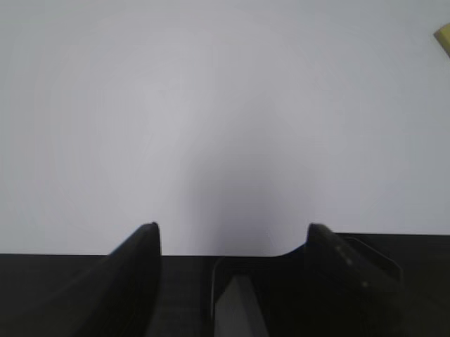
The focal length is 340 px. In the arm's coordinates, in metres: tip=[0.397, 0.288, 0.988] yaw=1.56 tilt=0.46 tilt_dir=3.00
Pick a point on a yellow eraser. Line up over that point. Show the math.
Yellow eraser: at (443, 34)
Where the gripper would land: (213, 208)
Gap right in the image ≈ 0.228 m
Gap up in the image ≈ 0.176 m
Image right, in the arm's axes = (cos(yaw), sin(yaw)) = (cos(1.56), sin(1.56)) = (0.011, 1.000)
Image up, in the arm's axes = (-sin(yaw), cos(yaw)) = (-1.000, 0.011)
Move = gap right × image right + gap up × image up = 0.228 × (0.011, 1.000) + 0.176 × (-1.000, 0.011) = (-0.173, 0.230) m
Target = tip + move = (0.397, 0.288) + (-0.173, 0.230) = (0.224, 0.518) m
Distance to move = √((-0.173)² + 0.230²) = 0.288 m
Lined up before moving (within 0.02 m)? 0.288 ≥ 0.02, so no
